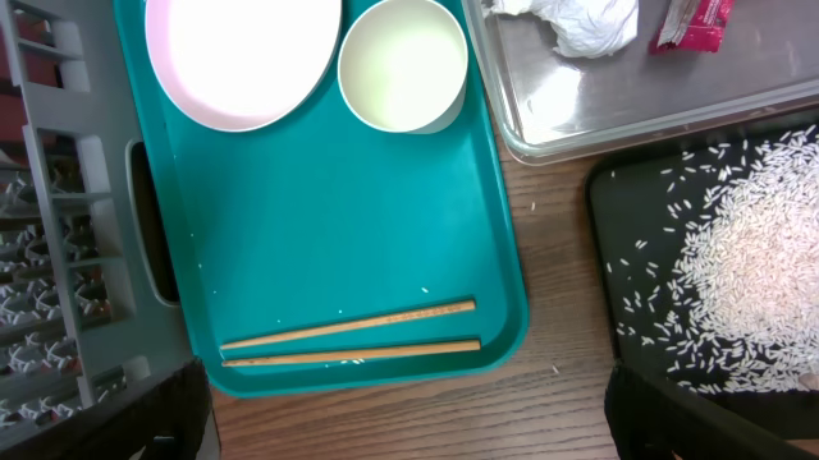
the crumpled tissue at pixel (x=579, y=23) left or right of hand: right
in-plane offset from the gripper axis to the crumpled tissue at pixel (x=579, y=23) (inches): right by 4.1, up by 3.2
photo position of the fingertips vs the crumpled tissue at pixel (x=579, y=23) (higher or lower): lower
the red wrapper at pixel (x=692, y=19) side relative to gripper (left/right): right
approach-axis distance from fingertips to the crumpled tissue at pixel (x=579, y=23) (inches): 8.2
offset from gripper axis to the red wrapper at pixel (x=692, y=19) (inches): right by 6.2, up by 3.2
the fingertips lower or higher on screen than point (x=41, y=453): higher
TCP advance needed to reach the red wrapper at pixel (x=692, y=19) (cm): 18.6
